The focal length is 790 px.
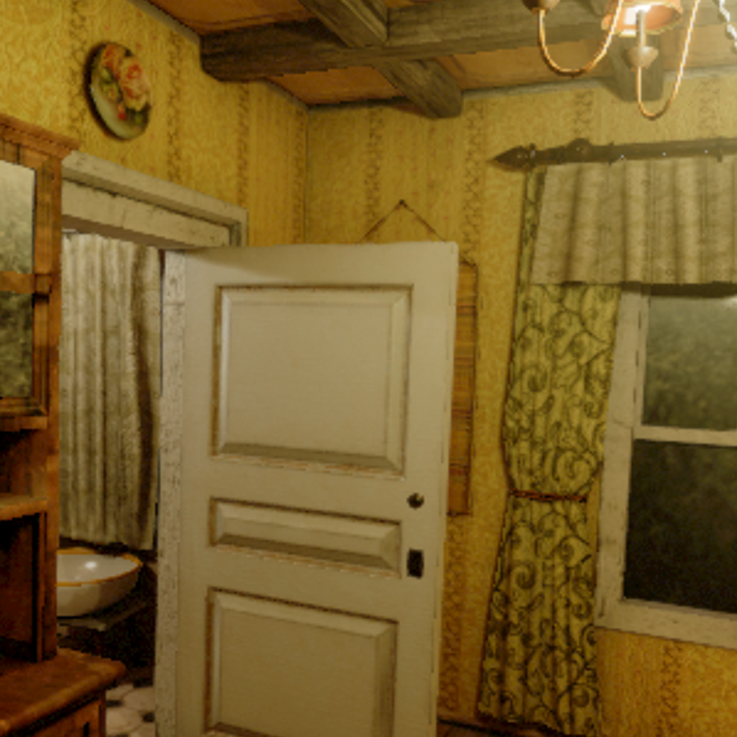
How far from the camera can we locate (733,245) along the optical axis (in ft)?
9.83

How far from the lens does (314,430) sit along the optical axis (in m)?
2.95

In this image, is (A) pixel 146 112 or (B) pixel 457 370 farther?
(B) pixel 457 370

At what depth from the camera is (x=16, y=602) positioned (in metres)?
1.91

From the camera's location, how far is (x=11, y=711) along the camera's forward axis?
1.61 meters

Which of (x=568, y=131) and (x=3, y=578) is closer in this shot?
(x=3, y=578)

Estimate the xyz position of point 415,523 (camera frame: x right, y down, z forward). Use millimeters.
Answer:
(167, 563, 2788)

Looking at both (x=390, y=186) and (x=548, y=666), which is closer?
(x=548, y=666)

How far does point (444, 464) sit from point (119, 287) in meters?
2.30

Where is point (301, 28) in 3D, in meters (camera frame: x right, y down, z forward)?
(-0.24, -1.23, 2.95)

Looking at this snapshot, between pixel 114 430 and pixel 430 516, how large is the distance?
2.25m

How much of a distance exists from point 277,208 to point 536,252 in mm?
1214

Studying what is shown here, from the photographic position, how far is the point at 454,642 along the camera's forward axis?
362cm

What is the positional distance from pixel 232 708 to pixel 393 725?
69 cm

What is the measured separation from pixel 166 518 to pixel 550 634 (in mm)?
1712

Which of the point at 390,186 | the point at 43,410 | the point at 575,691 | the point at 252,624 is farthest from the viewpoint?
the point at 390,186

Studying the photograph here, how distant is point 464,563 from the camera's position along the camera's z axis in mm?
3605

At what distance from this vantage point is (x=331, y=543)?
2.92m

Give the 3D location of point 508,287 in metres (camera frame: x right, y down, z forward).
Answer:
(0.62, -0.35, 3.53)

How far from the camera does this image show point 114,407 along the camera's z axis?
4320mm

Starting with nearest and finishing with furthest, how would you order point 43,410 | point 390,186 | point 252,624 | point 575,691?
point 43,410, point 252,624, point 575,691, point 390,186

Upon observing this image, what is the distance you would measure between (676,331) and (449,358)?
3.84 feet

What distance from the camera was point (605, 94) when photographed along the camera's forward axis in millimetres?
3374
